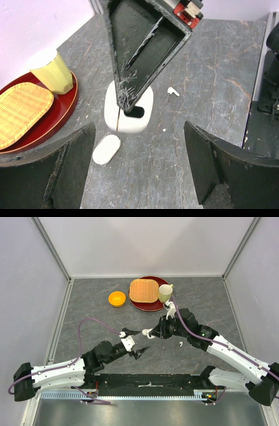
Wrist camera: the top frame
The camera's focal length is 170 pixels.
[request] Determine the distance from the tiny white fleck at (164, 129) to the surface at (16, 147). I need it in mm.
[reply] Looks like 358 millimetres.
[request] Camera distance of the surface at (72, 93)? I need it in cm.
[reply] That's 49.8 centimetres.
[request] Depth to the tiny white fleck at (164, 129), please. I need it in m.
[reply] Depth: 0.373 metres.
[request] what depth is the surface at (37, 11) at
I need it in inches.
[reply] Looks like 24.7 inches.
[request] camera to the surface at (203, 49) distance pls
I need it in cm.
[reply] That's 50.6 centimetres.
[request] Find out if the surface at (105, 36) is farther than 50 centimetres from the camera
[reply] yes
